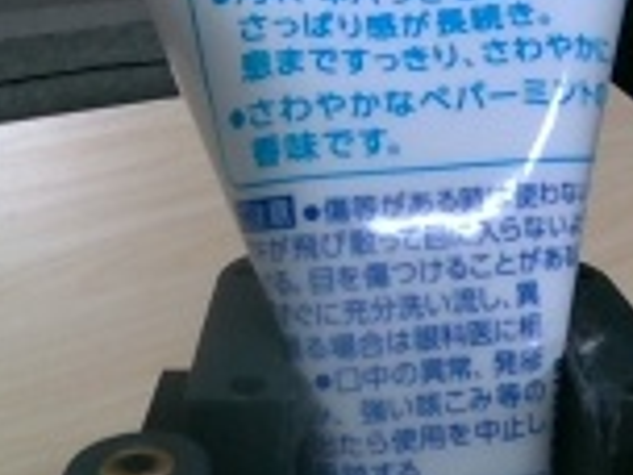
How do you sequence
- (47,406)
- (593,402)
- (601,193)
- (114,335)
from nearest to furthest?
(593,402)
(47,406)
(114,335)
(601,193)

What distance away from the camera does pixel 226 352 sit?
0.271ft

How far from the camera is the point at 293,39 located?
0.078 metres

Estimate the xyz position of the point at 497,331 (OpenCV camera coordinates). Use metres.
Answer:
(0.016, 0.008, 0.081)

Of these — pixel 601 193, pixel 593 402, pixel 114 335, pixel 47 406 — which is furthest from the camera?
pixel 601 193

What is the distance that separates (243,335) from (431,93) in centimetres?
2.8

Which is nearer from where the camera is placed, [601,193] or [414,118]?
[414,118]

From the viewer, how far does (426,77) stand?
79mm

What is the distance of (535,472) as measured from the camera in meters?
0.084

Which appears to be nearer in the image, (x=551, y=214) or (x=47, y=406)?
(x=551, y=214)

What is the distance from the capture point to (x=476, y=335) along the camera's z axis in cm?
8.1

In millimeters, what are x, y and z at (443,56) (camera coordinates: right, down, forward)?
(11, -16, 79)

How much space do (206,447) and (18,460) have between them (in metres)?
0.248

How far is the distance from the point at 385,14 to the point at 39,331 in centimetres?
28.9

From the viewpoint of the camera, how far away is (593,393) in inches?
3.10

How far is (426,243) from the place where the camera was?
8.0cm

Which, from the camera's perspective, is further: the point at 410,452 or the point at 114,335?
the point at 114,335

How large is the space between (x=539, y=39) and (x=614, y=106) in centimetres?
53.9

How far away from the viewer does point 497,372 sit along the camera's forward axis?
82 mm

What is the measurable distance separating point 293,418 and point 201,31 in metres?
0.035

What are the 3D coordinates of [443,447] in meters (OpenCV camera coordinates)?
(0.012, 0.019, 0.081)

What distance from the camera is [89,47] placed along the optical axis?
171.1 cm
